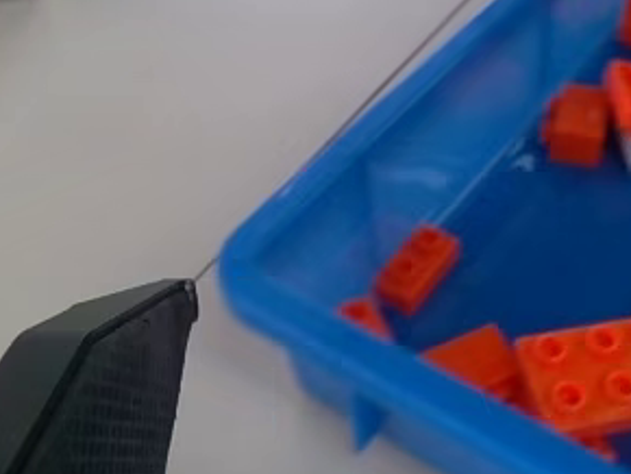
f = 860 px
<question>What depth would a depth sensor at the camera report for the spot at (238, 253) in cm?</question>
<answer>22.4 centimetres</answer>
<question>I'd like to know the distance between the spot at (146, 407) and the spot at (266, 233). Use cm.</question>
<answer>14.2 centimetres</answer>
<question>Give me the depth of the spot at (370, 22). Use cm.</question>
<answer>38.7 centimetres</answer>
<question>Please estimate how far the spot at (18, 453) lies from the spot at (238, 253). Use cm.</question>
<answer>16.0 centimetres</answer>
